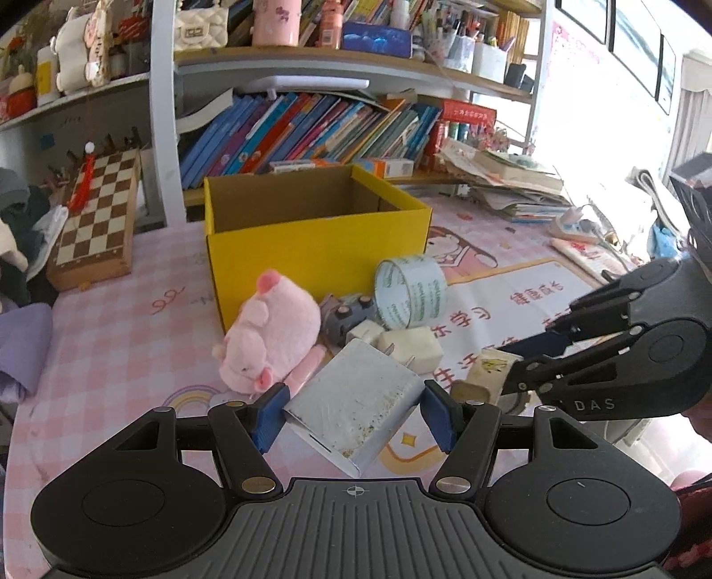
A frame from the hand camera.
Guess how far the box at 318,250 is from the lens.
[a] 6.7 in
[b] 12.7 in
[b]
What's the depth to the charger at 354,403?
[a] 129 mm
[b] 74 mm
[a]
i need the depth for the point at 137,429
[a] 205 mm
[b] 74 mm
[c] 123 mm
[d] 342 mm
[b]
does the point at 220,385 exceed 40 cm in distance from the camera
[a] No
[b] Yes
[a]
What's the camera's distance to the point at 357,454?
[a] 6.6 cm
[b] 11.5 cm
[b]
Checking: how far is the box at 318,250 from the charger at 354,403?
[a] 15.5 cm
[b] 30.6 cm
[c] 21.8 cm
[c]
